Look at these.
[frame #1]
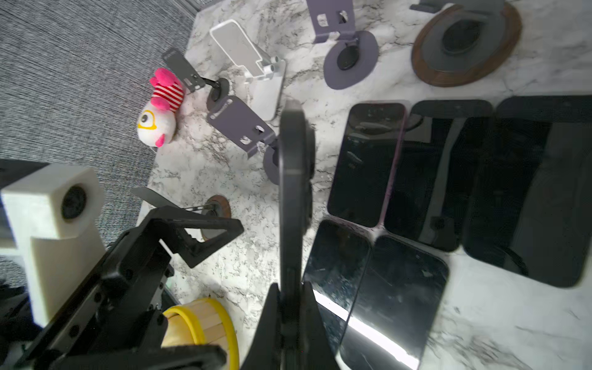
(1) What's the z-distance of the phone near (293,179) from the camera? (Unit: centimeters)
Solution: 5.7 cm.
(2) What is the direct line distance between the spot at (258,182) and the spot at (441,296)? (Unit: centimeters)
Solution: 28.4 cm.
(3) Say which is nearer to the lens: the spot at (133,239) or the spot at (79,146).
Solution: The spot at (133,239).
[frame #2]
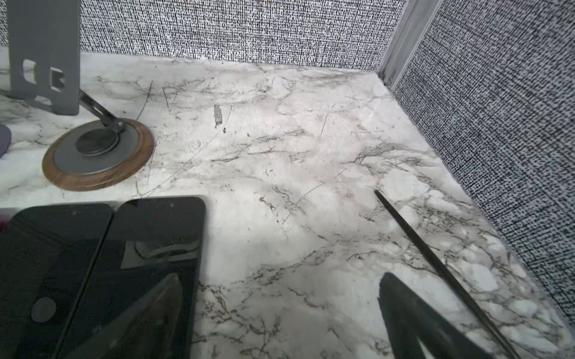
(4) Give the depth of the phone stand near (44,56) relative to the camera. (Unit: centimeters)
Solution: 14.1 cm.
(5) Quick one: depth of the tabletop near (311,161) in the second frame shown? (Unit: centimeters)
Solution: 23.5 cm.
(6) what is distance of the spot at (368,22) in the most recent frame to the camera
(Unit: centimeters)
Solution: 38.1 cm.
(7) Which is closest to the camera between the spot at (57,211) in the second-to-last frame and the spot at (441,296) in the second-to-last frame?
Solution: The spot at (57,211) in the second-to-last frame.
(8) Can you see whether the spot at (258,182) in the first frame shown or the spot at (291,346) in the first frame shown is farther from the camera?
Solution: The spot at (258,182) in the first frame shown.
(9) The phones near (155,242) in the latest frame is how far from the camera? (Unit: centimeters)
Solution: 15.4 cm.
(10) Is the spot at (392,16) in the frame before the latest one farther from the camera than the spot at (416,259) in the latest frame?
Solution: Yep.
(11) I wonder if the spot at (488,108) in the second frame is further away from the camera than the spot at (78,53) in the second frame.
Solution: Yep.
